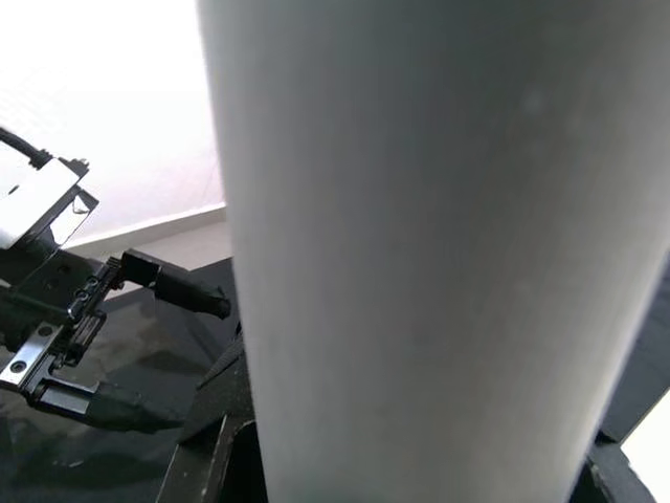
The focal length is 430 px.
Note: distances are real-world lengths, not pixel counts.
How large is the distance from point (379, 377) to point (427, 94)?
34 mm

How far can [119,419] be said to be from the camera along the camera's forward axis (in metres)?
0.224

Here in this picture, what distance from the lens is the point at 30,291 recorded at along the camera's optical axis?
20.1cm

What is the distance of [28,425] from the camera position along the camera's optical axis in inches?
10.29

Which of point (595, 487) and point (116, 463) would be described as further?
point (116, 463)

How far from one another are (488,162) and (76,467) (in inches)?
11.56

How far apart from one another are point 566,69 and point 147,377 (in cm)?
32.2

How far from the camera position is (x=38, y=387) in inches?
7.87

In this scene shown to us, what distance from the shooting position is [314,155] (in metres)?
0.046

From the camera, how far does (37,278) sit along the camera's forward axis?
0.669 feet

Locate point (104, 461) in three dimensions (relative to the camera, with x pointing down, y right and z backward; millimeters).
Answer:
(125, -137, -247)

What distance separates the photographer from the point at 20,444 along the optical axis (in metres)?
0.251

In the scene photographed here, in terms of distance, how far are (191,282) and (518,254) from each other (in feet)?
0.902

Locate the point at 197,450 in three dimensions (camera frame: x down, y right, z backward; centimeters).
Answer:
(3.1, -2.1, -6.4)

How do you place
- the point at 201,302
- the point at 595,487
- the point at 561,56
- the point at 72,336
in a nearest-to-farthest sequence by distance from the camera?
the point at 561,56, the point at 595,487, the point at 72,336, the point at 201,302

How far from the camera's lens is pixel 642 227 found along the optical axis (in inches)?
1.87

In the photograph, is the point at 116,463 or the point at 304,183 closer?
the point at 304,183

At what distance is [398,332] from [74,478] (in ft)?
0.894

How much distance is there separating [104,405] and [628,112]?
0.822 ft

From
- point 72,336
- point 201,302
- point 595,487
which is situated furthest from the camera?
point 201,302

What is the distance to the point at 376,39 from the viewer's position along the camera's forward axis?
1.59 inches

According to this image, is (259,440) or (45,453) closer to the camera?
(259,440)

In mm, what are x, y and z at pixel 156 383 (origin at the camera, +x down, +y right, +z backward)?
(95, -127, -296)
